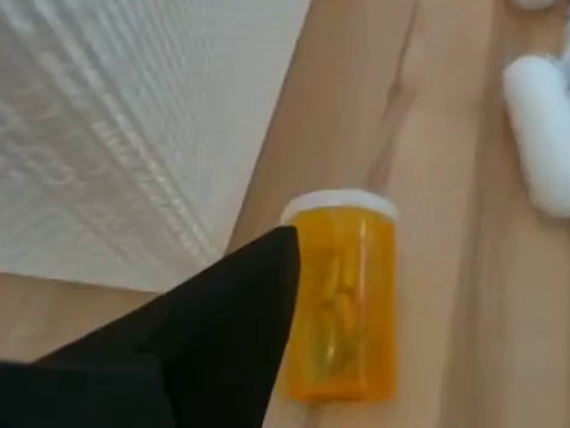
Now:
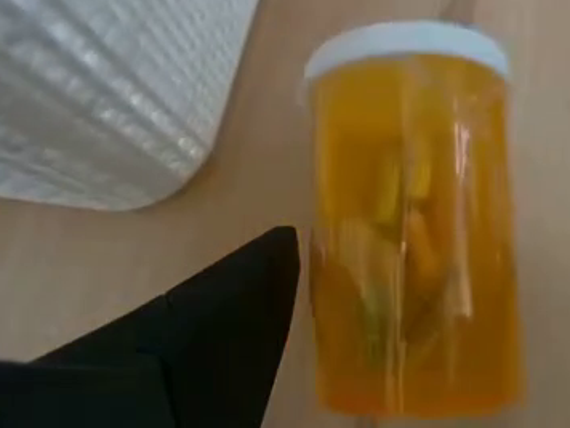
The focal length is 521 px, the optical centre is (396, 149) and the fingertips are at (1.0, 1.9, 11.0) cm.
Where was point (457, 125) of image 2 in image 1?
[358, 244]
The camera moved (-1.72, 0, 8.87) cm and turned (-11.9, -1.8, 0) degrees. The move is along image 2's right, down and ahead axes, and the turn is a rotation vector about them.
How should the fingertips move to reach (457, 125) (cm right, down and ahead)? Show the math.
Same point in image 1: (358, 244)
Lens distortion: small
Corrected for the turn = (358, 244) rotated by (11.9, 1.8, 0) degrees = (375, 135)
Parallax in x = 375 − 457 = -82 px
Pixels from centre = 375 − 396 = -21 px
Depth = (focal length × move right − pixels from centre × move ahead) / parallax = (521 × (-1.72) − (-21) × 8.87) / (-82) = (-896.12 − (-186.27)) / (-82) = -709.85 / (-82) = 8.7 cm
Right of the camera = (x − centre x) × depth / focal length = (457 − 396) × 8.7 / 521 = 1.0 cm
Down from the camera = (y − centre y) × depth / focal length = (125 − 149) × 8.7 / 521 = -0.4 cm
From the fingertips = (right, down, depth) − fingertips = (1.0, -0.4, 8.7) − (1.0, 1.9, 11.0) = (0.0, -2.3, -2.3) cm
If I closed now, would that point be between the fingertips? no
